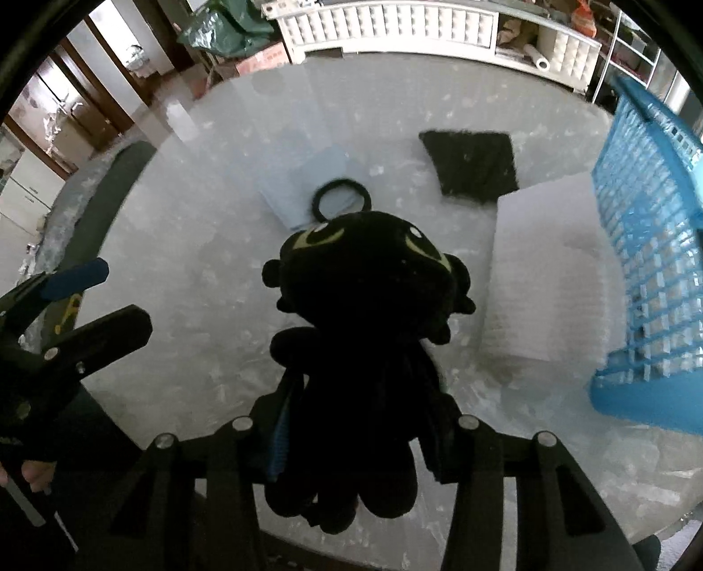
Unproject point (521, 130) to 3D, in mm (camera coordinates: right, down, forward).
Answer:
(159, -150, 190)

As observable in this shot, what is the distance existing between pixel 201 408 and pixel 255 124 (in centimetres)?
28.3

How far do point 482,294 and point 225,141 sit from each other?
11.68 inches

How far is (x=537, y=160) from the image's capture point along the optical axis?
0.570 feet

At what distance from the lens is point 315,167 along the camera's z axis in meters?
0.203

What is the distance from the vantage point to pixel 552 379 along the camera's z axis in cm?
11.6

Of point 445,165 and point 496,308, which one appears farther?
point 445,165

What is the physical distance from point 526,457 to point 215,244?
22.6cm

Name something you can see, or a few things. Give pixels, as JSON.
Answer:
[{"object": "blue plastic basket", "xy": [657, 229]}, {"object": "black plush toy", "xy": [367, 309]}, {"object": "white foam sheet", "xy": [545, 274]}]

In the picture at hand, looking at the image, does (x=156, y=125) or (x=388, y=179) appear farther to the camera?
(x=156, y=125)

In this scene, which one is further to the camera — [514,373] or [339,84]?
[339,84]

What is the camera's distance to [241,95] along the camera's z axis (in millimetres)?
304

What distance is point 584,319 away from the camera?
0.089 metres

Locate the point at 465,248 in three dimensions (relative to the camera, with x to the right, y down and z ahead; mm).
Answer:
(70, -23, 156)

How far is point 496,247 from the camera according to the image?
146mm

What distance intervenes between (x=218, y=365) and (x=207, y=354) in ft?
0.040

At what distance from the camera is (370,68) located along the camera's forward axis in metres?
0.269

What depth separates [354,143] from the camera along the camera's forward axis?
0.208 m
